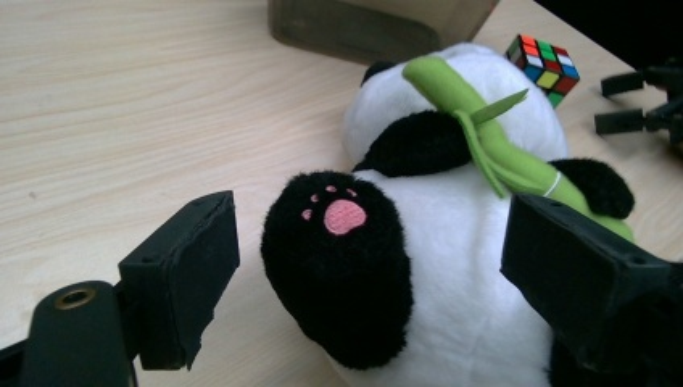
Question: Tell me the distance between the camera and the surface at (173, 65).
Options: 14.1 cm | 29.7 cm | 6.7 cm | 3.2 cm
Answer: 29.7 cm

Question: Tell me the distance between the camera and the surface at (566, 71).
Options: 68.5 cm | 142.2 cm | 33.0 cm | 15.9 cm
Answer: 33.0 cm

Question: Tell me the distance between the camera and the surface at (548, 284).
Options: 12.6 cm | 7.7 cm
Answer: 7.7 cm

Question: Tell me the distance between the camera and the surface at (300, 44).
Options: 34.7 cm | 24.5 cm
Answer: 34.7 cm

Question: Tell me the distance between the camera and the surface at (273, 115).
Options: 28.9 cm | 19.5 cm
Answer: 28.9 cm

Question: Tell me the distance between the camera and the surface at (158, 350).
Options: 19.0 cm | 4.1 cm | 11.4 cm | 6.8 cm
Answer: 6.8 cm

